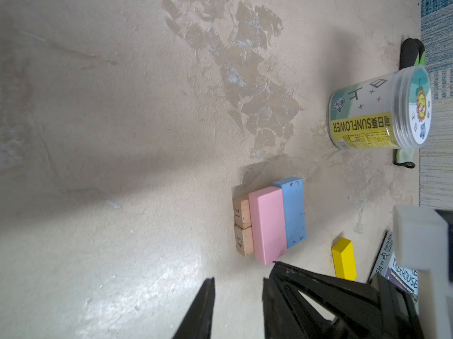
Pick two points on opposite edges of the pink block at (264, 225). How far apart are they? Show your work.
True size ≈ 3.2 cm
Edge pixels: (252, 227), (285, 223)
Size in the image = sqrt((285 - 252)^2 + (227 - 223)^2) = 33 px
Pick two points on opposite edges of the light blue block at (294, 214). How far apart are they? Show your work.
True size ≈ 6.3 cm
Edge pixels: (286, 178), (301, 241)
Size in the image = sqrt((301 - 286)^2 + (241 - 178)^2) = 65 px
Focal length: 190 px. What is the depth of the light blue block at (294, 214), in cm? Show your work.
Depth = focal length * true size / size in the image = 190 * 6.3 / 65 = 18.4 cm
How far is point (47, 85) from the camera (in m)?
0.111
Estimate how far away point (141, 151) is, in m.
0.139
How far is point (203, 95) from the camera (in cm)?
16.3
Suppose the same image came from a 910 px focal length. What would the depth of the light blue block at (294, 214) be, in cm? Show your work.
Depth = focal length * true size / size in the image = 910 * 6.3 / 65 = 88.2 cm
